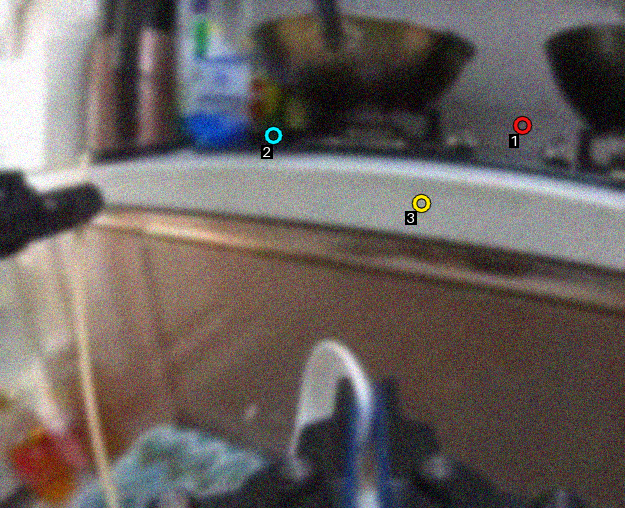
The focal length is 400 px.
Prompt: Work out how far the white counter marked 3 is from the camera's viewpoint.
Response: ~25.3 centimetres

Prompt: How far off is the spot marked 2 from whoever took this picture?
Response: ~75.6 centimetres

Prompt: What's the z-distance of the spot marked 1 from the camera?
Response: ~68.1 centimetres

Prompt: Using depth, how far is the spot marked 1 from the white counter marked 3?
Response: ~59.2 centimetres

